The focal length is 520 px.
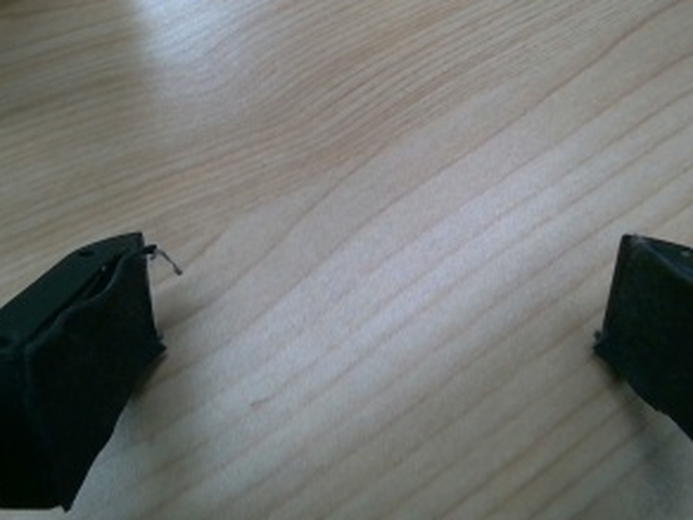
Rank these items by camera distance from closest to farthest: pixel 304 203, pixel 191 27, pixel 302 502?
pixel 302 502, pixel 304 203, pixel 191 27

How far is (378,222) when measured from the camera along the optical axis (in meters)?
0.11

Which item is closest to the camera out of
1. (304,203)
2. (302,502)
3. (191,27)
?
(302,502)

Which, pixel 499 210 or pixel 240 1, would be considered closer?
pixel 499 210

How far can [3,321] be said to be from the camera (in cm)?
6.3

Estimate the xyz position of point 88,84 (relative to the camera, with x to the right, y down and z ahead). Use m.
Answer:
(-0.064, -0.044, 0.124)

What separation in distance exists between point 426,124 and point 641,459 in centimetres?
8.0

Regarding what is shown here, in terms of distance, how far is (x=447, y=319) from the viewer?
0.333 feet

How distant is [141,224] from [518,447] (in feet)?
0.28

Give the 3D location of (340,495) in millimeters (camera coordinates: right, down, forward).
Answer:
(-1, 40, 88)

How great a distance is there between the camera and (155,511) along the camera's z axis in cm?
8.6

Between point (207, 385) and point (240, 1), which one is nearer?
point (207, 385)

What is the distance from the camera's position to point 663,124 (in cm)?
12.3

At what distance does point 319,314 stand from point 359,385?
0.052ft

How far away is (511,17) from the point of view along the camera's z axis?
138mm

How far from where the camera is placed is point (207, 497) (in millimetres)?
87

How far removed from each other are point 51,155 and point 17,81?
2.7 cm

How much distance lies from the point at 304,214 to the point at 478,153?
0.04 meters

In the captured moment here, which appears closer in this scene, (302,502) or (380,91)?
(302,502)

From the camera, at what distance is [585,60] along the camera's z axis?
5.18 inches

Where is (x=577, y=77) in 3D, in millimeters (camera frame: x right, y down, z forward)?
(57, -45, 129)

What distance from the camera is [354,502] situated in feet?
0.29
